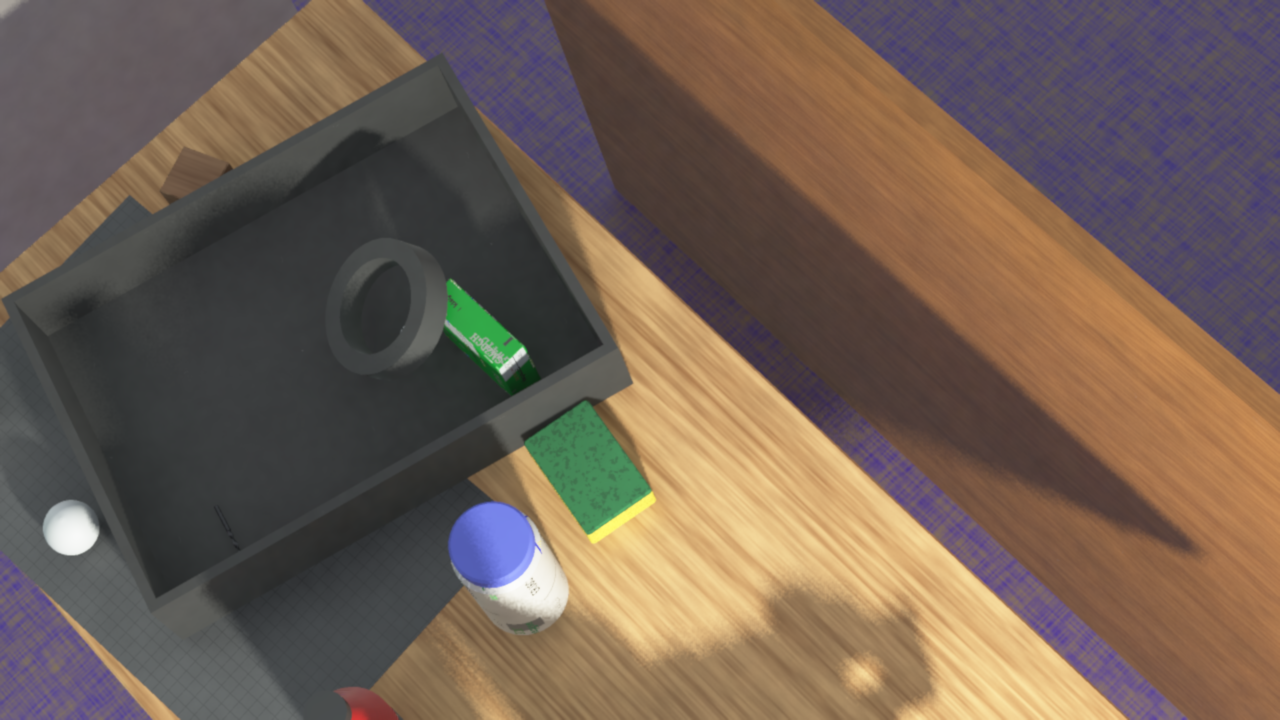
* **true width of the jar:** 0.2 feet.
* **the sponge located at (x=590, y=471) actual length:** 0.3 feet.
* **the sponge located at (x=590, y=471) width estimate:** 0.2 feet.
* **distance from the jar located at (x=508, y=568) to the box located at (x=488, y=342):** 0.7 feet.
